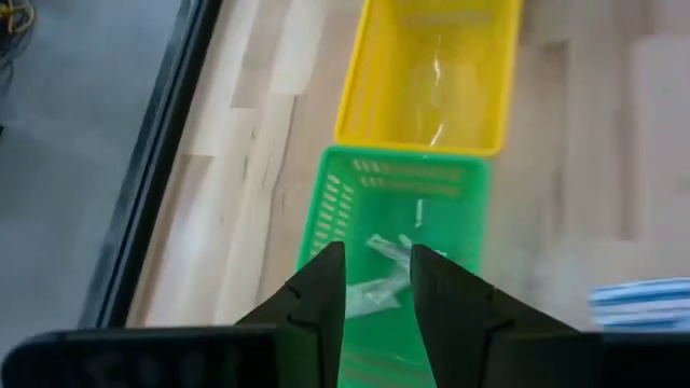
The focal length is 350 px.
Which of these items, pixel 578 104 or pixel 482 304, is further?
pixel 578 104

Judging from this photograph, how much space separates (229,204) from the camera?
0.332 m

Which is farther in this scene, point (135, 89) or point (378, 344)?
point (135, 89)

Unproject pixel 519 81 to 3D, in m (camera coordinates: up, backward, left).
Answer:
(0.093, -0.277, -0.137)

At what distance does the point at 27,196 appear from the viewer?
5.745 feet

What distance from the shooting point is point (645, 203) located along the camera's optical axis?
0.230m

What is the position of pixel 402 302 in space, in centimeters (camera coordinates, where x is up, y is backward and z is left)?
(-7.8, -25.8, -4.0)

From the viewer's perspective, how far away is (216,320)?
30.6 cm

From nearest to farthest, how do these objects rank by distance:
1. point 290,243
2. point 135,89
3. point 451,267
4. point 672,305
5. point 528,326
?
point 528,326, point 451,267, point 672,305, point 290,243, point 135,89

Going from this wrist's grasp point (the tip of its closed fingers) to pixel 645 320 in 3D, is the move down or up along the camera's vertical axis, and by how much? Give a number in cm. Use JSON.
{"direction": "down", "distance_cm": 5.7}

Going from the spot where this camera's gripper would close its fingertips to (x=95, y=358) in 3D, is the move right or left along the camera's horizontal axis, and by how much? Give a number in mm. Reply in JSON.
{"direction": "left", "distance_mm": 36}

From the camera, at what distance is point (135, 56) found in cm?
177.7

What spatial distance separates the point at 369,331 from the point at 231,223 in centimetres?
16.0

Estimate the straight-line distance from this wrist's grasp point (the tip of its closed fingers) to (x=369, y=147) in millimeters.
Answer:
140

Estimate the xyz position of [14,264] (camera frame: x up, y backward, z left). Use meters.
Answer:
(-0.322, -1.651, 1.592)

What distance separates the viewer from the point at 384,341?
256 mm

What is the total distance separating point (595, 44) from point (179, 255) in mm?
399

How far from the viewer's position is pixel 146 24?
1815 millimetres

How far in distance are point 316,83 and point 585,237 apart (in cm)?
25.7

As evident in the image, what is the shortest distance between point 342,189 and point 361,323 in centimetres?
10.3

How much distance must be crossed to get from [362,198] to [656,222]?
0.199 metres

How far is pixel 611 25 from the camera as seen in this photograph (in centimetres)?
26.6

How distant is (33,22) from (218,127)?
8.945ft

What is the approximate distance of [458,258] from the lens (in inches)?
9.84

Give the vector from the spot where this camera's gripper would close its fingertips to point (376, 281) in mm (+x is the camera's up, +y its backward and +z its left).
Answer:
(-45, -157, -12)

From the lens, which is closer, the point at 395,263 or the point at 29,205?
the point at 395,263

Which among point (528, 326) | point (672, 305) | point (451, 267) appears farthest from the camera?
point (672, 305)
